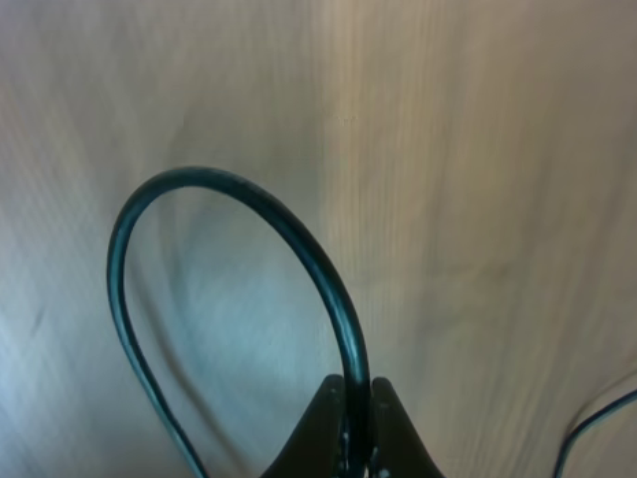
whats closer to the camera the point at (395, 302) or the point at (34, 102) point at (34, 102)
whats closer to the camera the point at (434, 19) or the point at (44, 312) point at (434, 19)
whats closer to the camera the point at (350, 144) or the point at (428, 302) point at (350, 144)
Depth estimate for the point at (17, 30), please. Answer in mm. 142
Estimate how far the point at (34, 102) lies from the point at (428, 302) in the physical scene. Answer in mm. 186
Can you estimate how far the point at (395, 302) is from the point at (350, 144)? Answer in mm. 90
